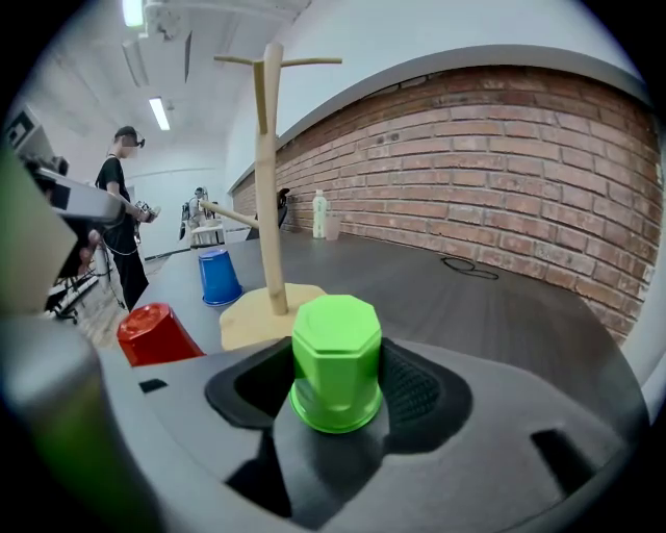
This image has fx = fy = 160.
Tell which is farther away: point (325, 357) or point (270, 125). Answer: point (270, 125)
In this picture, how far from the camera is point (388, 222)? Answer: 25.4 inches
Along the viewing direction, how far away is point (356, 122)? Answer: 24.6 inches
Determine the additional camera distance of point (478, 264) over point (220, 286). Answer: 6.8 inches
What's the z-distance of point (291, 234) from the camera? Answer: 32.9 inches
